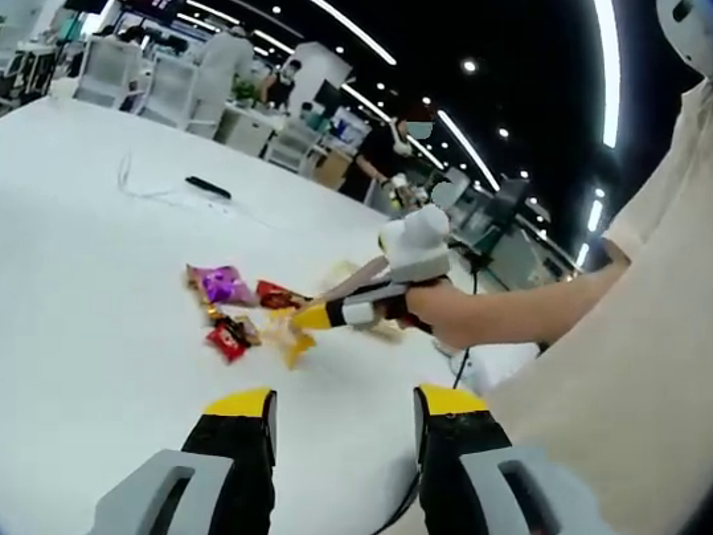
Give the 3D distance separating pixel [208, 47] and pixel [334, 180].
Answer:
Roughly 3.14 meters
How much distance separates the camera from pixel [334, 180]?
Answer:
Roughly 4.50 meters
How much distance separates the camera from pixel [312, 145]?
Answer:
Roughly 3.02 meters
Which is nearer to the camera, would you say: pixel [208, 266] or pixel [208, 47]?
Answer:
Pixel [208, 266]
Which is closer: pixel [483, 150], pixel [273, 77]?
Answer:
Pixel [273, 77]
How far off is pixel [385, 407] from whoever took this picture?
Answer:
Roughly 0.36 meters
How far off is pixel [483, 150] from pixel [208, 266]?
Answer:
Roughly 5.81 meters
